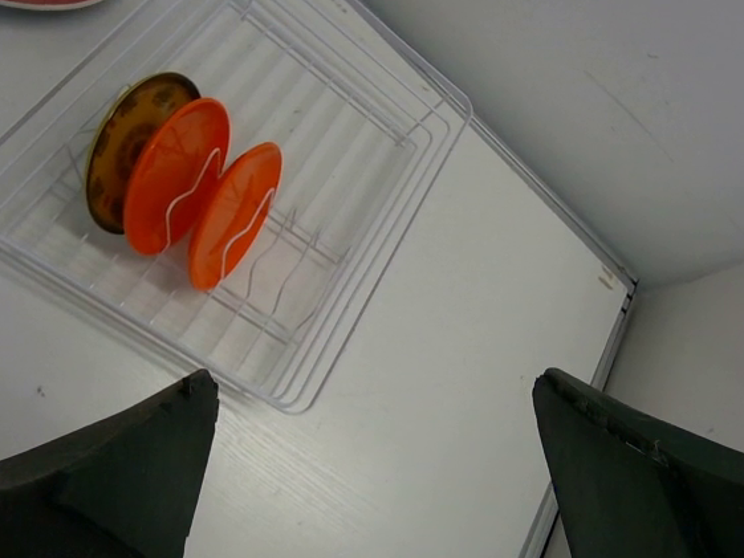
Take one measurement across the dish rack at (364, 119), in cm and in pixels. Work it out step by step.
Actual span ≈ 38.0 cm
Edges: (76, 69), (393, 252)
Span in the image = √((393 - 76)² + (252 - 69)²) = 366 px
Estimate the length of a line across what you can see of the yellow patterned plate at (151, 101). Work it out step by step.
Actual span ≈ 13.3 cm
Edges: (91, 214), (171, 73)
Span in the image = √((171 - 91)² + (214 - 73)²) = 162 px
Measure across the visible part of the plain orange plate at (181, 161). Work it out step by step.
Actual span ≈ 14.5 cm
Edges: (135, 249), (216, 101)
Span in the image = √((216 - 135)² + (249 - 101)²) = 169 px
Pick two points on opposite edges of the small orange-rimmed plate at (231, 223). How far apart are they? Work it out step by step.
Actual span ≈ 14.3 cm
Edges: (197, 288), (270, 144)
Span in the image = √((270 - 197)² + (288 - 144)²) = 161 px
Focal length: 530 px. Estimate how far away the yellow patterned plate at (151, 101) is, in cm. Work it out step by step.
Depth = focal length · actual span / span in the image = 530 · 13.3 / 162 = 43.5 cm
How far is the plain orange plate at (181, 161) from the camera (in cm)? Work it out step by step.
Depth = focal length · actual span / span in the image = 530 · 14.5 / 169 = 45.5 cm
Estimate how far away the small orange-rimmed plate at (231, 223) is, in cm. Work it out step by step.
Depth = focal length · actual span / span in the image = 530 · 14.3 / 161 = 47.1 cm
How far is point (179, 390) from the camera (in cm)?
12.5
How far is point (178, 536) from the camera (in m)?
0.120
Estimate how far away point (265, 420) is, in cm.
53.2
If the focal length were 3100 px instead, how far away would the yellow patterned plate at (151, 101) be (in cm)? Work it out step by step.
Depth = focal length · actual span / span in the image = 3100 · 13.3 / 162 = 254.5 cm
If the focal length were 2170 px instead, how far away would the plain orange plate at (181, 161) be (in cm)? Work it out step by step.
Depth = focal length · actual span / span in the image = 2170 · 14.5 / 169 = 186.2 cm
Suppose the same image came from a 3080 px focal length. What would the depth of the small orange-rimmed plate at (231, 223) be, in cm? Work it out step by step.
Depth = focal length · actual span / span in the image = 3080 · 14.3 / 161 = 273.6 cm
